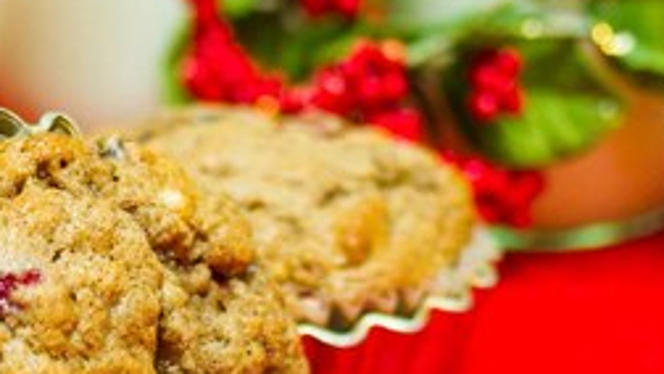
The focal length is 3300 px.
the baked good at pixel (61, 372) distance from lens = 43 cm.
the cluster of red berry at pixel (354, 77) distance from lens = 55 cm.
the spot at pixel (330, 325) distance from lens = 48 cm.
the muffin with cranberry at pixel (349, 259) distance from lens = 49 cm.
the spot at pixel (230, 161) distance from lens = 51 cm.
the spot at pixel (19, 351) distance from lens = 43 cm.
